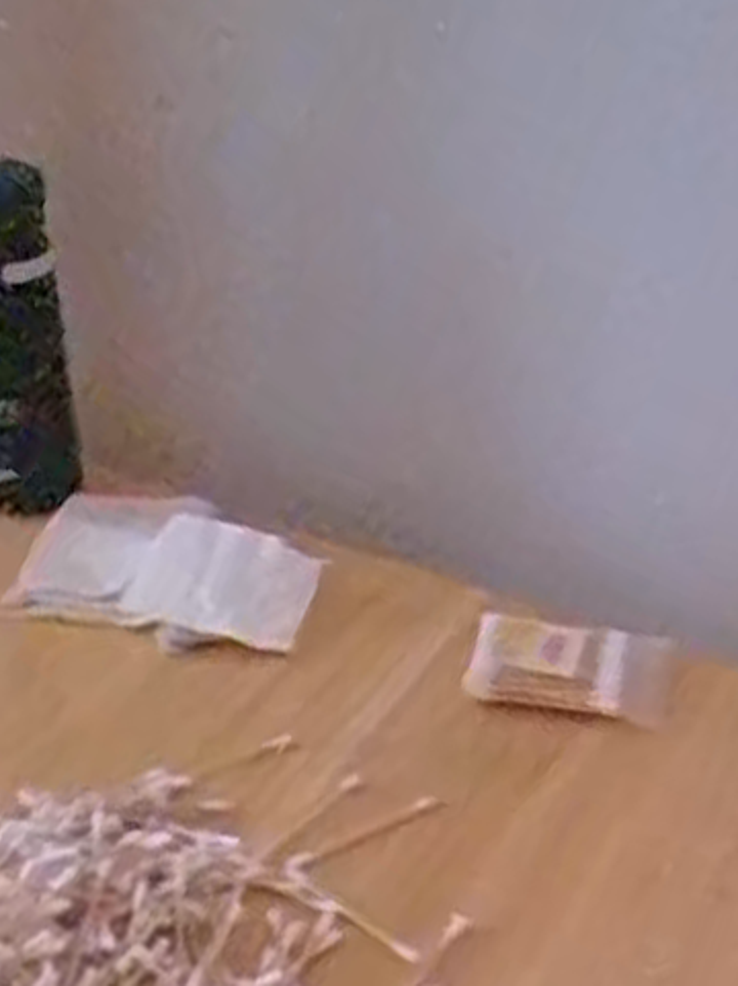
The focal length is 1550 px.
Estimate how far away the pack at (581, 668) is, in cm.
67.8
